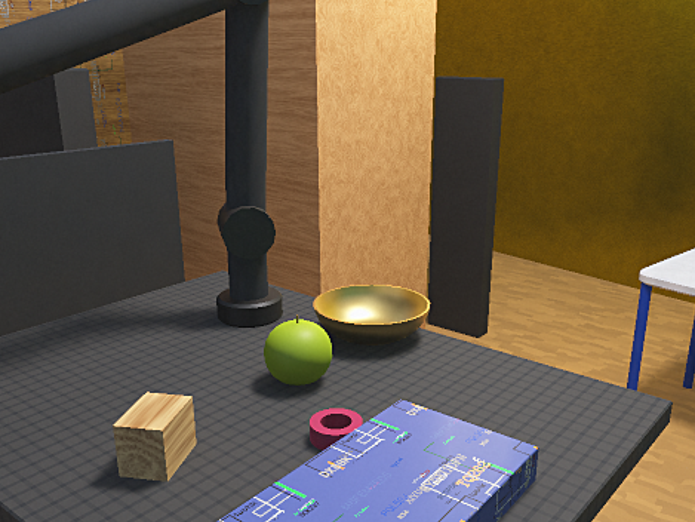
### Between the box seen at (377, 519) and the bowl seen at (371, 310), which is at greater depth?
The bowl

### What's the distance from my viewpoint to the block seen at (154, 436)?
62.4 cm

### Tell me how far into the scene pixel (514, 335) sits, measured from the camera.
258.2 cm

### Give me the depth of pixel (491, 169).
238.9 cm

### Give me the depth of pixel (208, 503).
60.4 cm

